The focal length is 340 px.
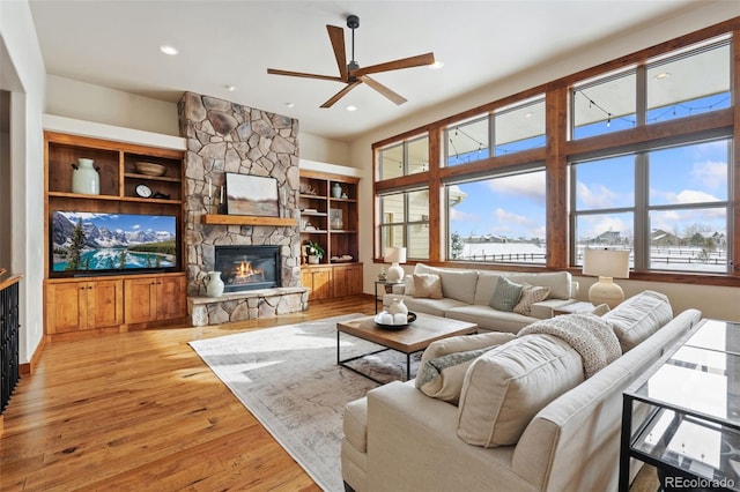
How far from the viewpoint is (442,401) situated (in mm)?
1329

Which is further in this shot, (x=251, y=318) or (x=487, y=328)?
(x=251, y=318)

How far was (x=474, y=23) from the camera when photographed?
3646 mm

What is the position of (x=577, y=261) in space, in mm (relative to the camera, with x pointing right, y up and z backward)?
(2735, -206, -4539)

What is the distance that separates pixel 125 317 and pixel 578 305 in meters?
5.84

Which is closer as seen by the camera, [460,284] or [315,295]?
[460,284]

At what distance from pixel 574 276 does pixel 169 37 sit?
5.66m

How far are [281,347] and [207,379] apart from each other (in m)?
1.00

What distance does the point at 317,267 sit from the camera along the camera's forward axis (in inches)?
279

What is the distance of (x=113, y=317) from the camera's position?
477 cm

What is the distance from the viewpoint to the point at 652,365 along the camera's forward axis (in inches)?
55.4

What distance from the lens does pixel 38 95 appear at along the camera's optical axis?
4039 mm

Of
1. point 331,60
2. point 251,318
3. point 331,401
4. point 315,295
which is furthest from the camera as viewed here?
point 315,295

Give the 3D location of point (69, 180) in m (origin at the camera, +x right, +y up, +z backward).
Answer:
(-4.25, 0.93, -4.88)

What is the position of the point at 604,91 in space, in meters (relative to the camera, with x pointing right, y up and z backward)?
(2.93, 1.93, -4.30)

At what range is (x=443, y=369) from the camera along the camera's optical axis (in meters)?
1.35

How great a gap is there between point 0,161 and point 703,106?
26.6 feet

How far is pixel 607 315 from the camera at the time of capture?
187 centimetres

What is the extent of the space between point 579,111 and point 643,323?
3714 mm

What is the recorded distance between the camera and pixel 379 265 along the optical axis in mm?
7297

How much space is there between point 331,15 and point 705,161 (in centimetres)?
419

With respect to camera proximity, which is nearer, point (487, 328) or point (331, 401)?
point (331, 401)

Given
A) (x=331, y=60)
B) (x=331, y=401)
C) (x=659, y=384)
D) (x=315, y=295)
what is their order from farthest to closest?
(x=315, y=295) → (x=331, y=60) → (x=331, y=401) → (x=659, y=384)
